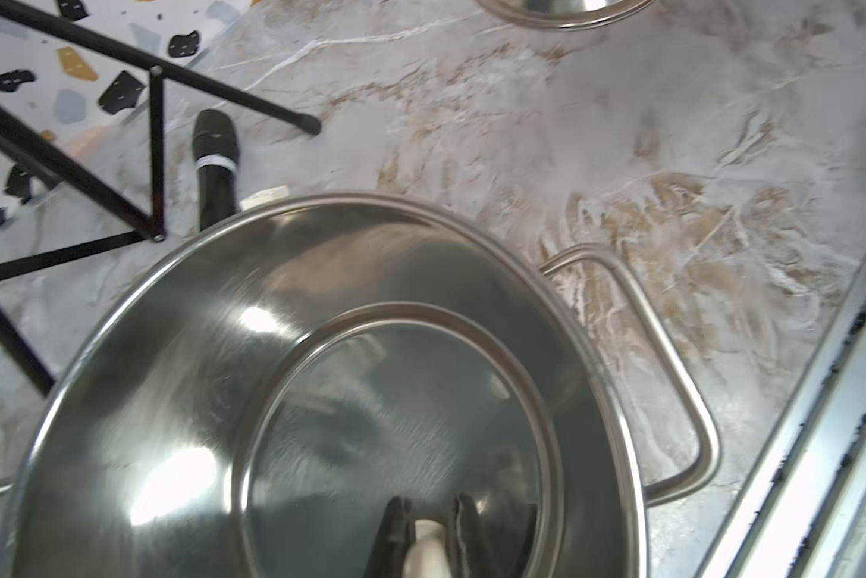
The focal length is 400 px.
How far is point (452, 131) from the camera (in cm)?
42.5
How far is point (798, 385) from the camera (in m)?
0.304
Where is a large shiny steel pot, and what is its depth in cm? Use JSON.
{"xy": [212, 520], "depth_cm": 28.2}
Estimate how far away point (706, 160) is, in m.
0.380
